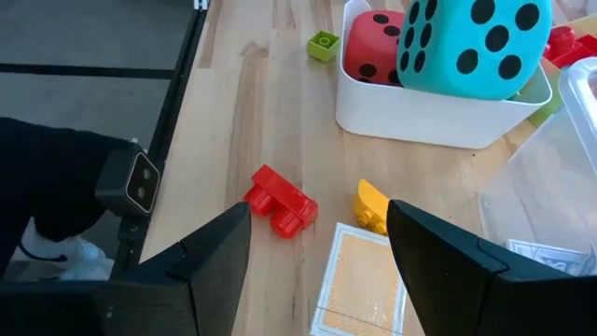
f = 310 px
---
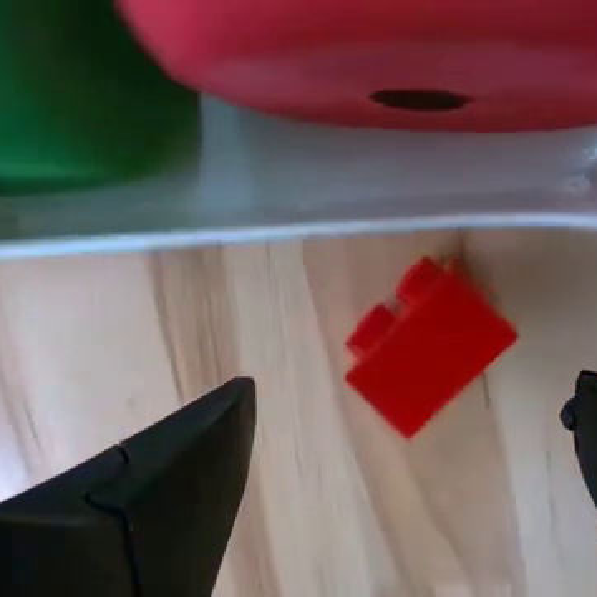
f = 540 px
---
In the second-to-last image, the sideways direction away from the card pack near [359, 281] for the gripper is left.
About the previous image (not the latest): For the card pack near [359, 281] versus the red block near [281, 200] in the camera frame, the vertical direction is down.
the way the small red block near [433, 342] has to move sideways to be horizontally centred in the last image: left.
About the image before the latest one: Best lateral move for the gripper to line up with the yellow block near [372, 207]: right.
